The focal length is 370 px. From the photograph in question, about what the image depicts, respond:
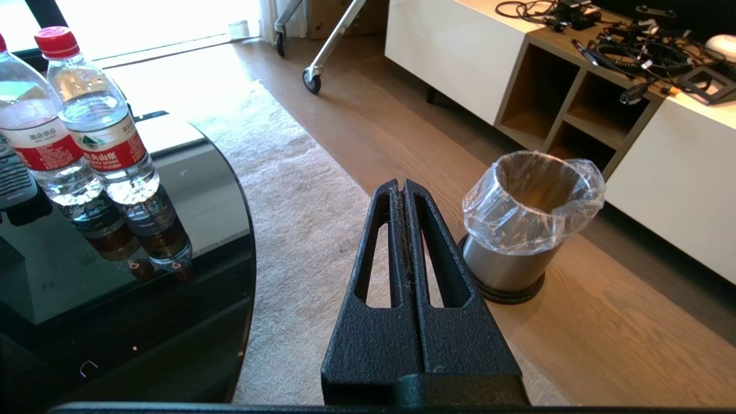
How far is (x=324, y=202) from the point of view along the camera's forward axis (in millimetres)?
1125

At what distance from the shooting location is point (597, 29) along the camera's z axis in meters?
1.048

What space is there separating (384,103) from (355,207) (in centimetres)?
60.5

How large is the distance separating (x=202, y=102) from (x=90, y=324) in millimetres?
1257

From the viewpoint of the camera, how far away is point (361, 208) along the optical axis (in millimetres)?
1113

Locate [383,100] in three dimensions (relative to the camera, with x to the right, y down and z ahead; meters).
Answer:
(0.063, -0.470, 1.548)

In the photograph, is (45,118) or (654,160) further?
(654,160)

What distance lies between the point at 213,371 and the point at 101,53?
186.5cm

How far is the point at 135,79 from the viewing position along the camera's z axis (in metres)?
1.525

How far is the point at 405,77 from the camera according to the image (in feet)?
5.543

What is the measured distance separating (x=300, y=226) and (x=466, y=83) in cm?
75.7

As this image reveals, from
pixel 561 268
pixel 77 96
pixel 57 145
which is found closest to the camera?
pixel 77 96

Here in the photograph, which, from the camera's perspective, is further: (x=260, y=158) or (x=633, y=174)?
(x=260, y=158)

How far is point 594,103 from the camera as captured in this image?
1037 mm

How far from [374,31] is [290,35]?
0.452 meters

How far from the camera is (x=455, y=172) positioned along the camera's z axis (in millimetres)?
1264

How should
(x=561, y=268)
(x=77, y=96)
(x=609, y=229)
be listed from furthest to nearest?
(x=609, y=229), (x=561, y=268), (x=77, y=96)

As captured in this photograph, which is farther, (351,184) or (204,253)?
(351,184)

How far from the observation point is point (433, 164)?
1.287 m

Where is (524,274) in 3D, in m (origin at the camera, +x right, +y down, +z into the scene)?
(0.359, 0.139, 0.864)

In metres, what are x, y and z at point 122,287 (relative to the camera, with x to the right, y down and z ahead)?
(-0.262, 0.078, 0.398)

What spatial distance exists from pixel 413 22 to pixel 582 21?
0.571 m

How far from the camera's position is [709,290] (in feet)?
3.214
